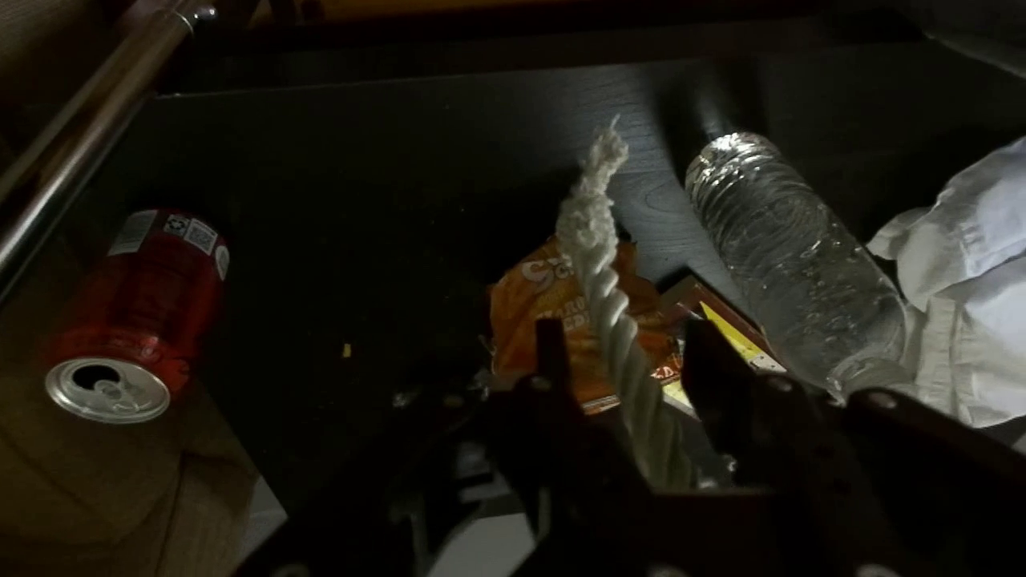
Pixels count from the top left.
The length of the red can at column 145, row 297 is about 12 centimetres.
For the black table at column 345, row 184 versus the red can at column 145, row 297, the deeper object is the black table.
